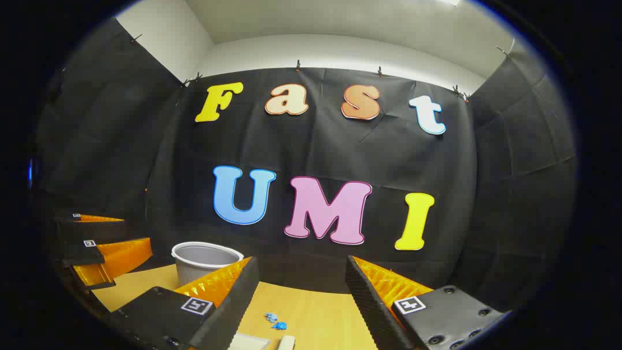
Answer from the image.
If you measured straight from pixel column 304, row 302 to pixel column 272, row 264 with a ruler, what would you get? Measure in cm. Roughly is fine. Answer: 22 cm
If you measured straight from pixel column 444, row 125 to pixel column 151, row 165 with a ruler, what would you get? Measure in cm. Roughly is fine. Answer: 167 cm
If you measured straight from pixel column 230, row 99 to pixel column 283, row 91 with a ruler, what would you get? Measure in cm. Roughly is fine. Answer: 30 cm
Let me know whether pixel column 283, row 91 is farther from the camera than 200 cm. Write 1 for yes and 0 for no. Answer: 0
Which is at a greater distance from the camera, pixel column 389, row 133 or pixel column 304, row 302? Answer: Pixel column 389, row 133
